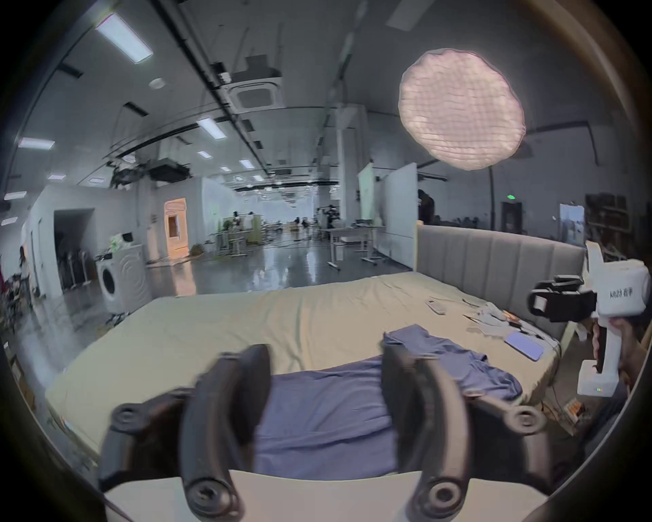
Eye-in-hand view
Tell me how far into the scene point (180, 183) sits, measured from the camera. Use a full sentence. Answer: Measured from the camera, point (180, 183) is 17.9 ft away.
How far apart, point to point, are point (180, 183) and point (375, 124)? Use a full sentence. Answer: The segment joining point (180, 183) and point (375, 124) has a length of 25.0 ft.
camera to point (375, 124) distance pls
Use a full sentence. Answer: In this image, the depth of point (375, 124) is roughly 19.5 ft.
Determine whether point (393, 249) or point (360, 405) is closer to the camera. Use a full sentence. Answer: Measured from the camera, the closer of point (393, 249) and point (360, 405) is point (360, 405).
